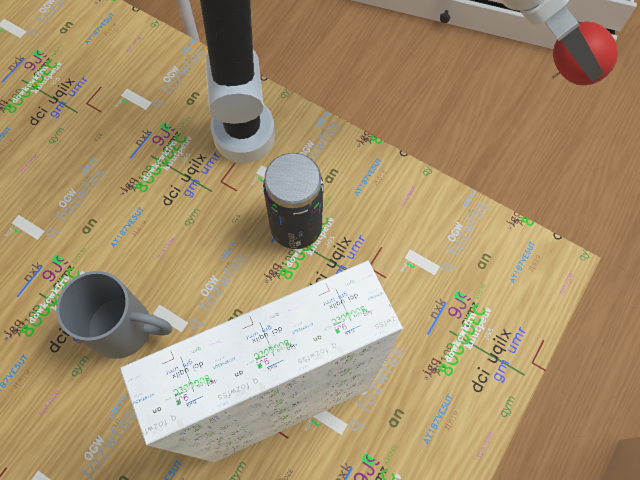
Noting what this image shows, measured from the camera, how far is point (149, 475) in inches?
27.36

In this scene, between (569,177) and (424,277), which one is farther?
(569,177)

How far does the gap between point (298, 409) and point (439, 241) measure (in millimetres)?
297

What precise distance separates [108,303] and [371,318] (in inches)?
16.58

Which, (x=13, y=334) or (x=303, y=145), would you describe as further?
(x=303, y=145)

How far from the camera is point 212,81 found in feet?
2.33

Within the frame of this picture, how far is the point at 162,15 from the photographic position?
1.74 metres

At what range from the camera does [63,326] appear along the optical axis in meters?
0.65

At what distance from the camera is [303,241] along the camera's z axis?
76.1 cm

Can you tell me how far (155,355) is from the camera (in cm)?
43.6

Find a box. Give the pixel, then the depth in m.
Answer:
(265, 368), 0.433 m

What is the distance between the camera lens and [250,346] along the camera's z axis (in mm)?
438

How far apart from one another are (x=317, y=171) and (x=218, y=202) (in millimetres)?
185

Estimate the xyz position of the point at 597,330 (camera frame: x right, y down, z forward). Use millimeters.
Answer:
(616, 201, 1443)

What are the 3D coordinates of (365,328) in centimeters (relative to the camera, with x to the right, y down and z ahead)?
(3.1, 6.0, 44.3)

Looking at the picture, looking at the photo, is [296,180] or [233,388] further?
[296,180]

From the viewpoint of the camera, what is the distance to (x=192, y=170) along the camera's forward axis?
2.705 ft

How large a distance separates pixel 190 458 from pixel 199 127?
0.41 metres
